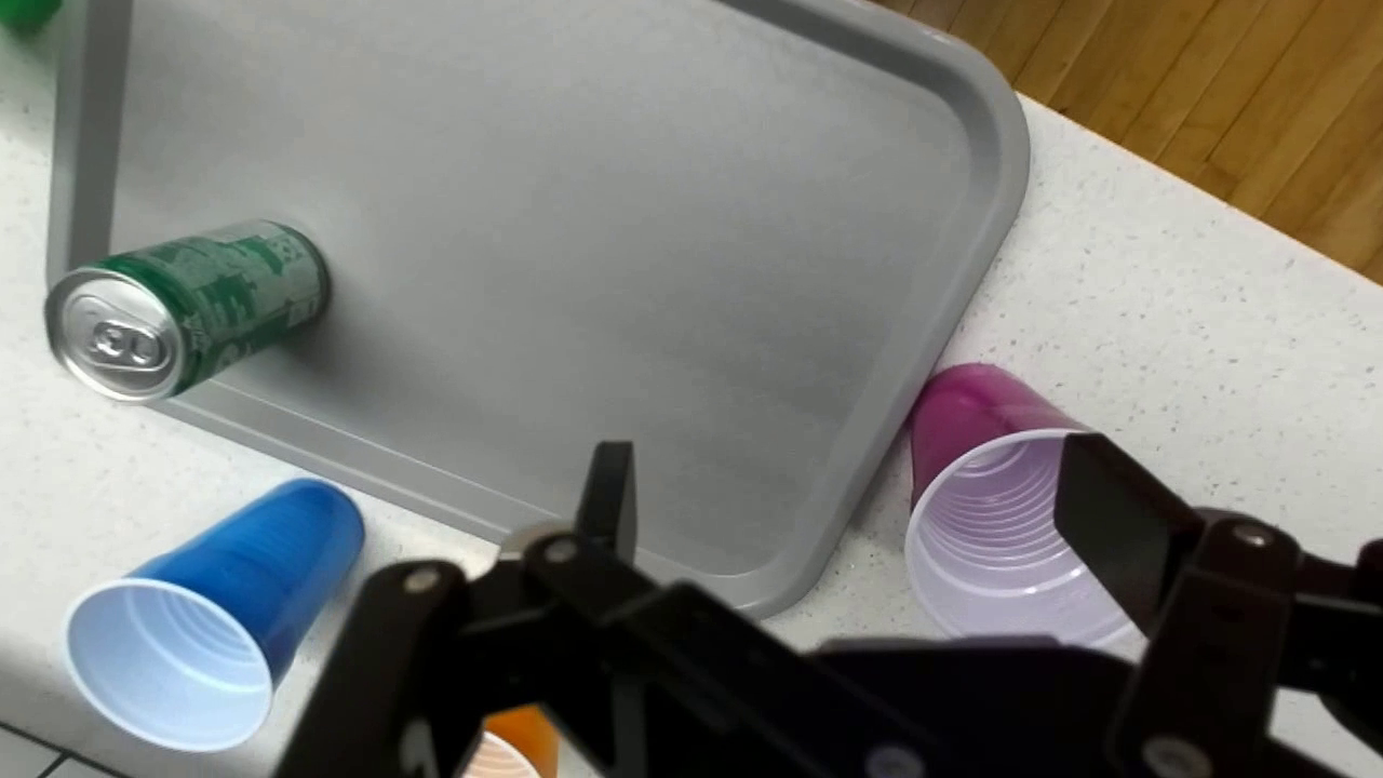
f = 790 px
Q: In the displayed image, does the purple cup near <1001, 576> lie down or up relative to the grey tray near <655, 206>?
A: Down.
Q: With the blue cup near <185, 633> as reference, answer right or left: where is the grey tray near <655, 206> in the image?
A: Right.
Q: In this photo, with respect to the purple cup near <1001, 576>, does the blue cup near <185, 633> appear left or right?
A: Left.
